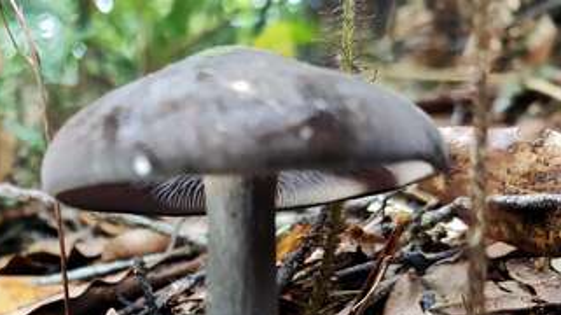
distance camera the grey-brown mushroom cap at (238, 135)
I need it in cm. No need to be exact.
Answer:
About 19 centimeters.
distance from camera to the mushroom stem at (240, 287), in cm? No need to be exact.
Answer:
About 23 centimeters.
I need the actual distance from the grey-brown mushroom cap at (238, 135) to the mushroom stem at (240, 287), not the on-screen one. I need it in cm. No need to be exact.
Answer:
About 5 centimeters.
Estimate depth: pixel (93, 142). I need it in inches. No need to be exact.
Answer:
About 8 inches.
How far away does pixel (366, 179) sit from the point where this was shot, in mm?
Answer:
About 259 millimeters.
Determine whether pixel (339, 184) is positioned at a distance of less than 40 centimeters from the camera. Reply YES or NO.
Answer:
YES.
